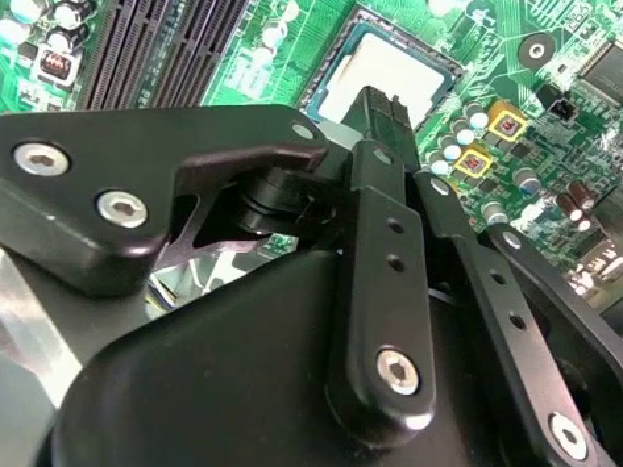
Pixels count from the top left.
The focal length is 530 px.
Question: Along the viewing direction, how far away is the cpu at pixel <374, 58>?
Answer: 0.162 m

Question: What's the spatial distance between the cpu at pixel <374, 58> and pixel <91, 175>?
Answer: 0.111 m

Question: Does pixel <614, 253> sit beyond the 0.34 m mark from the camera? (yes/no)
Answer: no

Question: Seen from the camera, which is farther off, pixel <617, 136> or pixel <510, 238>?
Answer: pixel <617, 136>

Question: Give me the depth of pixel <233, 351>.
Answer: 0.067 m

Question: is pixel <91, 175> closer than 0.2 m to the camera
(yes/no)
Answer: yes

